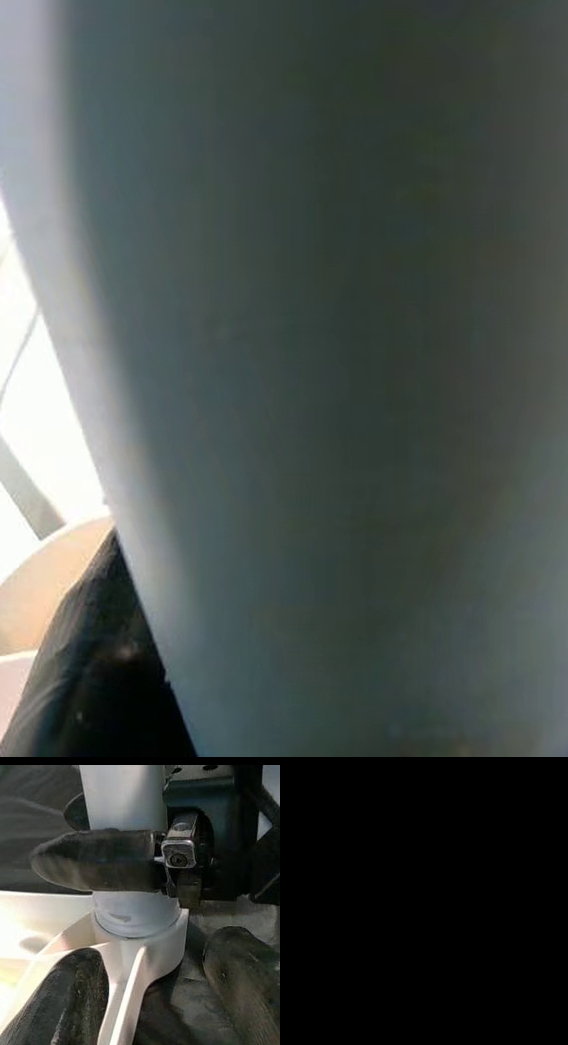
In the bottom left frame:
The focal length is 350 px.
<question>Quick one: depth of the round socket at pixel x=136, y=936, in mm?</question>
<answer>The distance from the camera to the round socket at pixel x=136, y=936 is 188 millimetres.</answer>
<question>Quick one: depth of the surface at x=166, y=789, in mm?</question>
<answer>The distance from the camera to the surface at x=166, y=789 is 140 millimetres.</answer>
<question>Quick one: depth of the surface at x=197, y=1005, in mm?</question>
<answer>The distance from the camera to the surface at x=197, y=1005 is 191 millimetres.</answer>
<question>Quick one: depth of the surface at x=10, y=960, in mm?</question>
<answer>The distance from the camera to the surface at x=10, y=960 is 199 millimetres.</answer>
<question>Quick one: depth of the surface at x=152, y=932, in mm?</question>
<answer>The distance from the camera to the surface at x=152, y=932 is 188 millimetres.</answer>
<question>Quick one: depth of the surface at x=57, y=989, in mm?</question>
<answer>The distance from the camera to the surface at x=57, y=989 is 71 millimetres.</answer>
